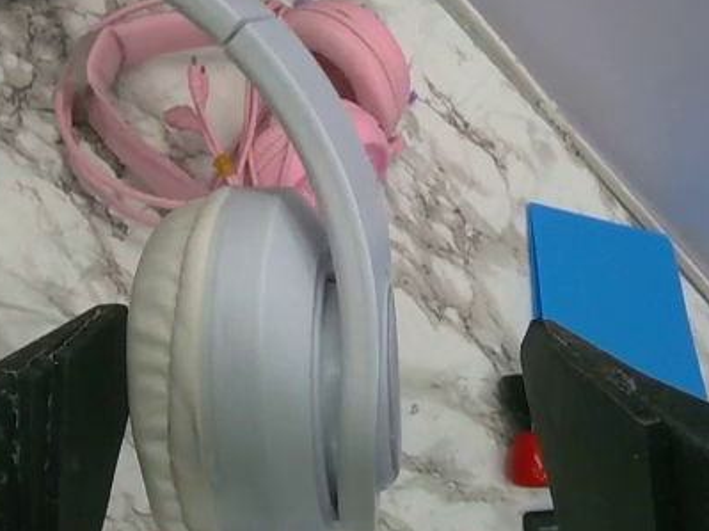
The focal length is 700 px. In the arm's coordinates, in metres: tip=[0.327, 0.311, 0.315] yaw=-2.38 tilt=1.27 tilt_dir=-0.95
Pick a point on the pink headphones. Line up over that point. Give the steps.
Pink headphones: pixel (363, 59)
Spot straight below the gripper: (322, 332)
Gap right in the image: about 0.102 m
Gap up in the image: about 0.226 m
Image right, in the arm's axes = (cos(yaw), sin(yaw)) = (cos(-2.38), sin(-2.38)) = (-0.724, -0.690)
Image up, in the arm's axes = (-sin(yaw), cos(yaw)) = (0.690, -0.724)
Move = gap right * image right + gap up * image up = 0.102 * (-0.724, -0.690) + 0.226 * (0.690, -0.724) = (0.082, -0.234) m
Goal = tip + move = (0.327, 0.311) + (0.082, -0.234) = (0.409, 0.077) m
Distance to move = sqrt(0.082^2 + (-0.234)^2) = 0.248 m
Already lined up (within 0.02 m)? 0.248 >= 0.02, so no
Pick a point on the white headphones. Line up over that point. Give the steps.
White headphones: pixel (263, 382)
Spot straight below the gripper: (322, 332)
Gap right in the image: about -0.019 m
Gap up in the image: about -0.015 m
Image right, in the arm's axes = (cos(yaw), sin(yaw)) = (cos(-2.38), sin(-2.38)) = (-0.724, -0.690)
Image up, in the arm's axes = (-sin(yaw), cos(yaw)) = (0.690, -0.724)
Move = gap right * image right + gap up * image up = -0.019 * (-0.724, -0.690) + (-0.015) * (0.690, -0.724) = (0.003, 0.024) m
Goal = tip + move = (0.327, 0.311) + (0.003, 0.024) = (0.330, 0.335) m
Distance to move = sqrt(0.003^2 + 0.024^2) = 0.024 m
Already lined up (within 0.02 m)? 0.024 >= 0.02, so no
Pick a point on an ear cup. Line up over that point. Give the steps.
Ear cup: pixel (342, 32)
Spot straight below the gripper: (322, 332)
Gap right in the image: about 0.088 m
Gap up in the image: about 0.242 m
Image right, in the arm's axes = (cos(yaw), sin(yaw)) = (cos(-2.38), sin(-2.38)) = (-0.724, -0.690)
Image up, in the arm's axes = (-sin(yaw), cos(yaw)) = (0.690, -0.724)
Move = gap right * image right + gap up * image up = 0.088 * (-0.724, -0.690) + 0.242 * (0.690, -0.724) = (0.103, -0.236) m
Goal = tip + move = (0.327, 0.311) + (0.103, -0.236) = (0.430, 0.075) m
Distance to move = sqrt(0.103^2 + (-0.236)^2) = 0.257 m
Already lined up (within 0.02 m)? 0.257 >= 0.02, so no
